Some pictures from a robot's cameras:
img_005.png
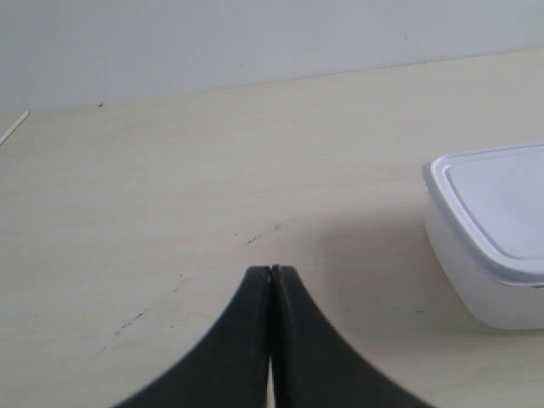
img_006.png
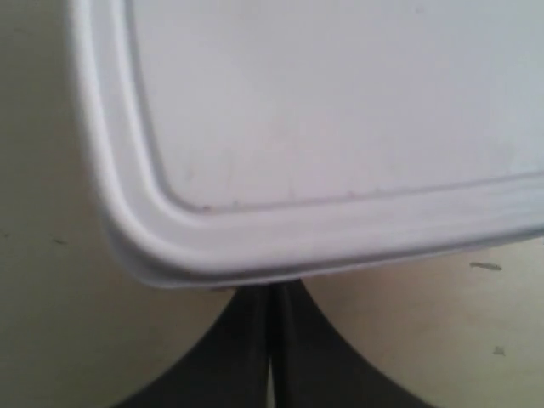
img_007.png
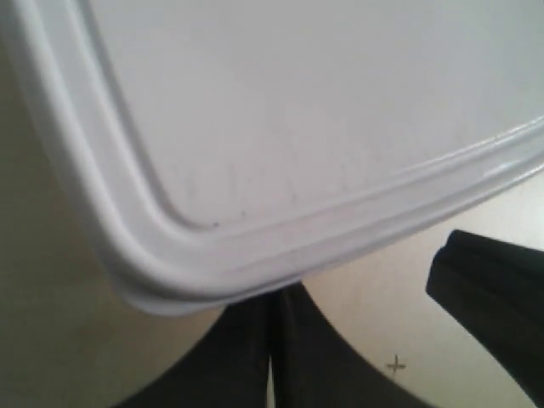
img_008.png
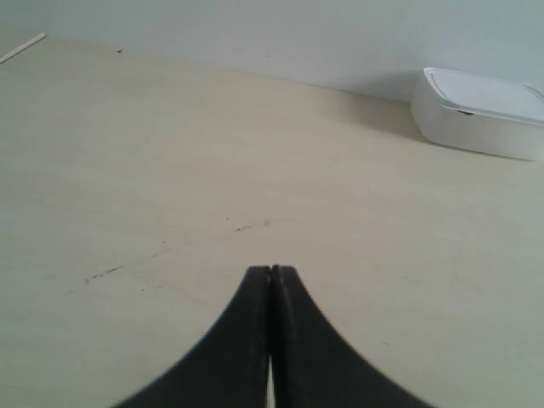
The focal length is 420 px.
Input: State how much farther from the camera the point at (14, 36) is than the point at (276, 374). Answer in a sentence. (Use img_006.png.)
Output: The offset in depth of the point at (14, 36) relative to the point at (276, 374) is 69mm.
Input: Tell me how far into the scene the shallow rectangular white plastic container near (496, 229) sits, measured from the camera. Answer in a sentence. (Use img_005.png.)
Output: Along the camera's viewing axis, the shallow rectangular white plastic container near (496, 229) is 264mm out.
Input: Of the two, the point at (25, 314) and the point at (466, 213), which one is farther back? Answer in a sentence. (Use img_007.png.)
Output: Between the point at (25, 314) and the point at (466, 213), the one lying at greater depth is the point at (466, 213).
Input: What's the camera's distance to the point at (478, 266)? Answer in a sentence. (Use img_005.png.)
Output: The picture puts the point at (478, 266) at a depth of 256mm.
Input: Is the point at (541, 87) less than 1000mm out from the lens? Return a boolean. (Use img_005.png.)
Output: true
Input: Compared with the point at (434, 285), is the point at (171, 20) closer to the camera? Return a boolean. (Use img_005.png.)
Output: false
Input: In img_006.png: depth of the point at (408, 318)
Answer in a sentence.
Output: In camera coordinates, the point at (408, 318) has a depth of 163mm.
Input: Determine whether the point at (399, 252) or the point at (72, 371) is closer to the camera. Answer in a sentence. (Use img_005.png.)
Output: Of the point at (399, 252) and the point at (72, 371), nearest the camera position is the point at (72, 371).
